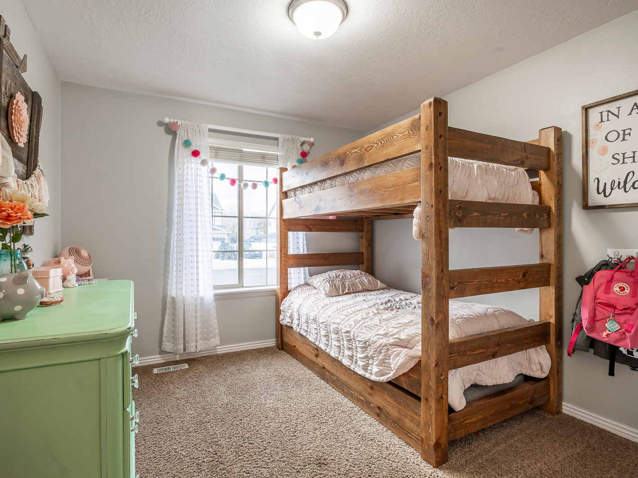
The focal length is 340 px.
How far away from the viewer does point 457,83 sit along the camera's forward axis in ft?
9.56

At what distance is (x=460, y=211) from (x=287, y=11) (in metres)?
1.51

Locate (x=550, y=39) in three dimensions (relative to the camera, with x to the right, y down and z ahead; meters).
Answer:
(1.51, -1.31, 2.27)

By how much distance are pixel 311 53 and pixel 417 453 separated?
2612mm

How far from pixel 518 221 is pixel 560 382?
114cm

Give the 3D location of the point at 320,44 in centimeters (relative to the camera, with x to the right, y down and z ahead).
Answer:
(1, -132, 230)

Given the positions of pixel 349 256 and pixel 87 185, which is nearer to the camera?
pixel 87 185

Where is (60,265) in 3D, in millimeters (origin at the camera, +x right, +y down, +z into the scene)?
(-1528, 159, 1957)

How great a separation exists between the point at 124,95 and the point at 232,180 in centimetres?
121

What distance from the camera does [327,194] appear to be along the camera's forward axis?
2626 millimetres

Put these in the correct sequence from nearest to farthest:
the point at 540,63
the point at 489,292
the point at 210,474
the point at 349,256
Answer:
the point at 210,474, the point at 489,292, the point at 540,63, the point at 349,256

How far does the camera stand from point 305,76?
9.06ft

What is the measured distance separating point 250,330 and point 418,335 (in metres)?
2.10

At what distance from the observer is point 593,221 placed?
7.15 feet

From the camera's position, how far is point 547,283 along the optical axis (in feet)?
7.32

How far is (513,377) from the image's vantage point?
2.08 metres

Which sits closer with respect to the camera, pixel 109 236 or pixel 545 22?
pixel 545 22

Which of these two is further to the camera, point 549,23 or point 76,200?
point 76,200

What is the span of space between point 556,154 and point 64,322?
2745 millimetres

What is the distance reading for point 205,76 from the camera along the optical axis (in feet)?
8.99

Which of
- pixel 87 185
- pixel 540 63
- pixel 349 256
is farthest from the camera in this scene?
pixel 349 256

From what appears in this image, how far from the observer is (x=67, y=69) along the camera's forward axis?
261 cm

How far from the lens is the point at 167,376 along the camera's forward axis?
9.28ft
